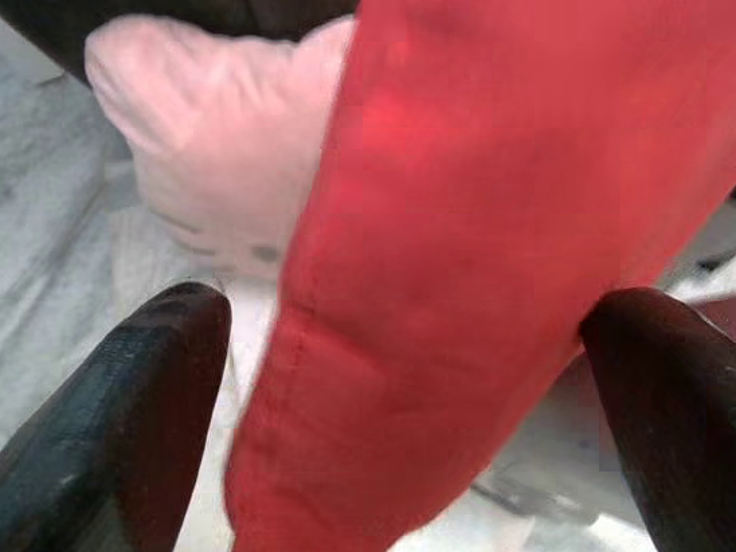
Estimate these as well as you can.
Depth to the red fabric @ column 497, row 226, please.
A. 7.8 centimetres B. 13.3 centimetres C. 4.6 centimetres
A. 7.8 centimetres
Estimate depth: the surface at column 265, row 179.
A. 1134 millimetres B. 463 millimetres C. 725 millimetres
B. 463 millimetres
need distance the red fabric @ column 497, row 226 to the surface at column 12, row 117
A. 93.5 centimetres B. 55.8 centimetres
A. 93.5 centimetres
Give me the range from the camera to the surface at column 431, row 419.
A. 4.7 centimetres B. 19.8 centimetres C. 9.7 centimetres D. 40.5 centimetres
C. 9.7 centimetres
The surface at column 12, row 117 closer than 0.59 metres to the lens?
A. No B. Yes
A. No
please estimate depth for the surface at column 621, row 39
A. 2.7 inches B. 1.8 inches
A. 2.7 inches
